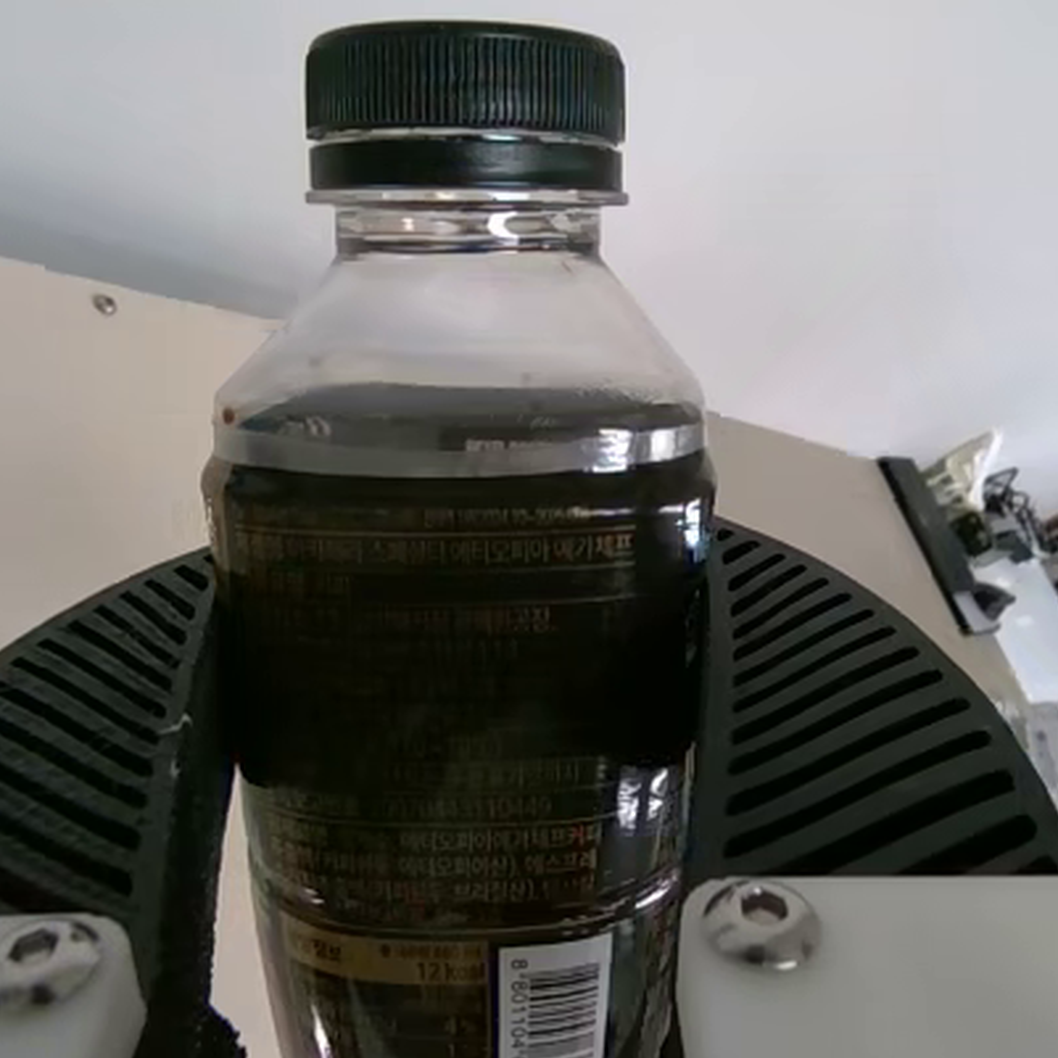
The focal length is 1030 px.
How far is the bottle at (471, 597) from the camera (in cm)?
11.2
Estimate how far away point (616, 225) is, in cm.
85.0
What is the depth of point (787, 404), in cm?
124.2
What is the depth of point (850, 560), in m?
1.266
